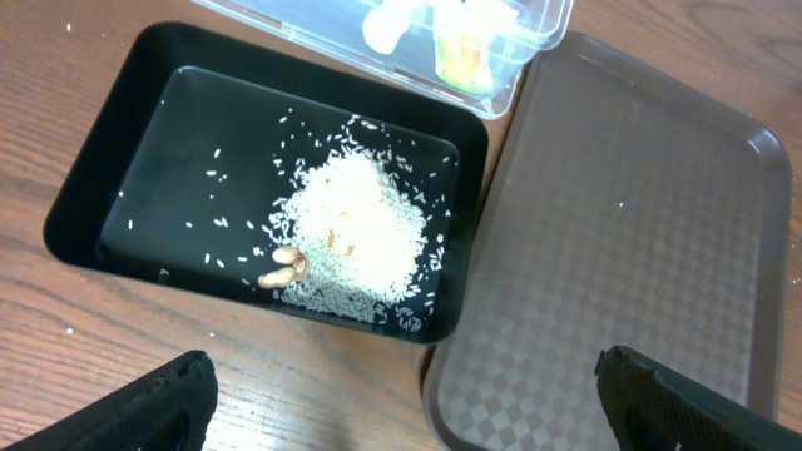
The camera depth at the black tray near x=207, y=89 is 0.328 m.
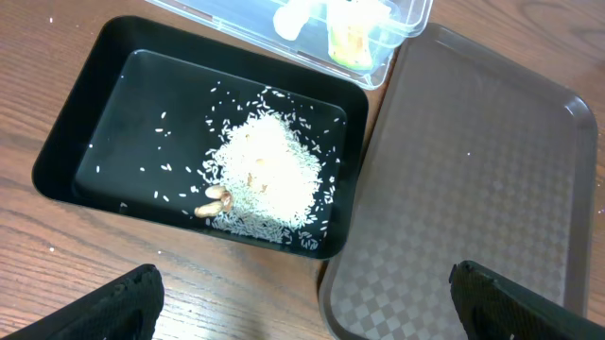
The camera depth at the black tray near x=154, y=69 is 0.326 m.
